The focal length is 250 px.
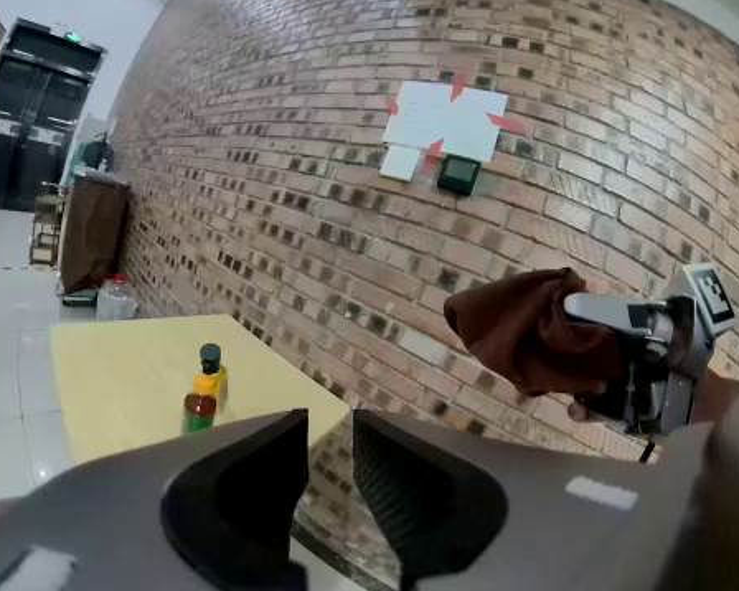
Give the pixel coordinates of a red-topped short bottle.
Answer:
(198,408)

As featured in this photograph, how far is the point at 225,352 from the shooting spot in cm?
64.8

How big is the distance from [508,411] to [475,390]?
99mm

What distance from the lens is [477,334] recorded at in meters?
0.242

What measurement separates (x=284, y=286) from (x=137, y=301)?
1359 mm

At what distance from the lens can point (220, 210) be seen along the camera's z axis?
907 millimetres

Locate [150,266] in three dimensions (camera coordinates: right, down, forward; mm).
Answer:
(-1346, -184, 1183)

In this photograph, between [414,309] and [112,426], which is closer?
[112,426]

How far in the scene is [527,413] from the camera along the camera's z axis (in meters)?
0.531

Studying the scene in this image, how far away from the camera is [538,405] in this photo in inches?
20.58

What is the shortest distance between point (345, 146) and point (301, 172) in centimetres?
17.3

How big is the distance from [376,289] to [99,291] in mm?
1739

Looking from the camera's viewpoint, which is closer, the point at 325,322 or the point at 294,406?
the point at 294,406

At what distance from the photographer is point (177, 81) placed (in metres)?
1.181

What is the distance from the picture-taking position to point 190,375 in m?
0.488

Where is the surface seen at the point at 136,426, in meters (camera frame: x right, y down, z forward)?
(-0.401, 0.238, 0.291)

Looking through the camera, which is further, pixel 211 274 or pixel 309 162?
pixel 211 274

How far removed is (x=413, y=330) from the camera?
24.86 inches
